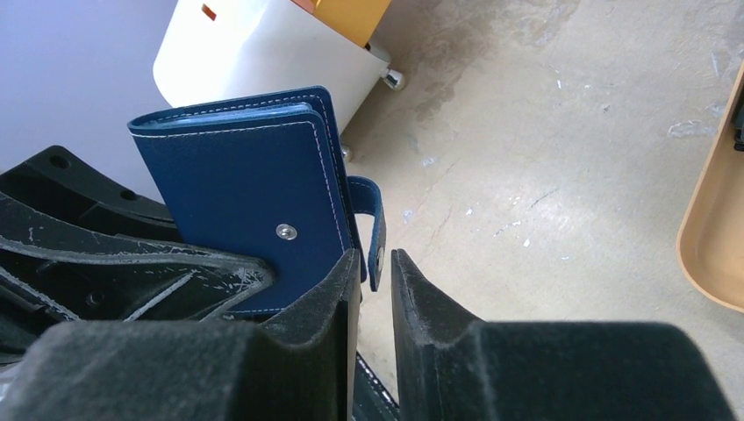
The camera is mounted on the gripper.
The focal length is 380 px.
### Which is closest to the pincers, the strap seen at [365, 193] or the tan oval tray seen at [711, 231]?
the strap

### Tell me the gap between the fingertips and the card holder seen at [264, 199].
4.9 cm

